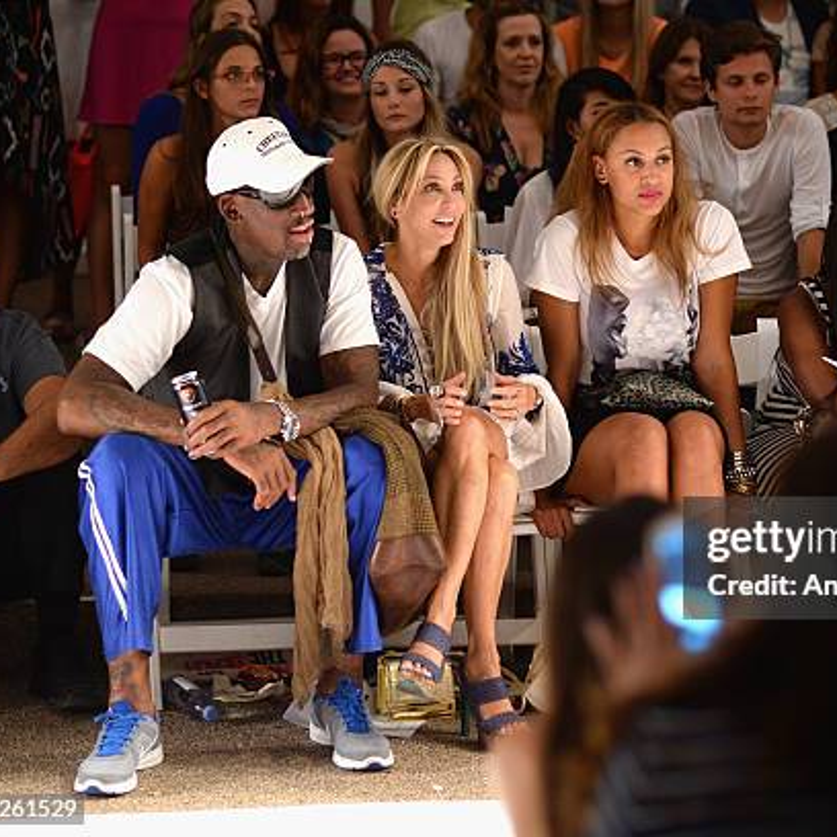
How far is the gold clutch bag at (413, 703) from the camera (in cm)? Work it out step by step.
Edges: (374, 688), (456, 688)
Physical size ~ 16.4 cm
Apparent size = 456 - 374 = 82 px
Focal length ~ 4560 px
Depth = focal length * physical size / apparent size = 4560 * 16.4 / 82 = 912.0 cm
